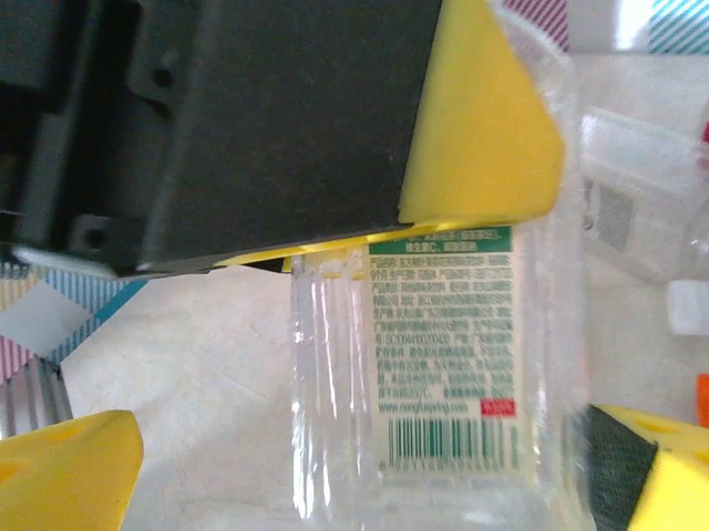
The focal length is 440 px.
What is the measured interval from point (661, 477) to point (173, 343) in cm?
49.9

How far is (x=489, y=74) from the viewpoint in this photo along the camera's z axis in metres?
0.060

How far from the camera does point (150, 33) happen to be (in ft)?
0.201

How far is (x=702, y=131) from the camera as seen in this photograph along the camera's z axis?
30.9cm

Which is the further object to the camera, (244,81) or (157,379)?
(157,379)

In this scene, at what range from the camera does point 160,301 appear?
0.565 metres

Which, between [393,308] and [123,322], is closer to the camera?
[393,308]

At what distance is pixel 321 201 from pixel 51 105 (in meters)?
0.041

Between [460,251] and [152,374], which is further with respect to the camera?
[152,374]

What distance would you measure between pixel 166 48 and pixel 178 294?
53.3cm

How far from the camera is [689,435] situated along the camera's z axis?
0.073m

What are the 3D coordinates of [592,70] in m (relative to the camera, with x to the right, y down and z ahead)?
(0.272, -0.221, 0.483)

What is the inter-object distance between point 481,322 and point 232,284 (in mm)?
473

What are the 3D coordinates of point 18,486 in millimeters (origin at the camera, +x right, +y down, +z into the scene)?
(-48, 32, 63)

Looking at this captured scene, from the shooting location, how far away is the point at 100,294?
64.1 centimetres

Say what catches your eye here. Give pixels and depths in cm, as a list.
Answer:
- green-and-white printed label (443, 366): 7.5 cm

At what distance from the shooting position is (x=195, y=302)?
528 mm

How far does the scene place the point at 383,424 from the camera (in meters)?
0.076
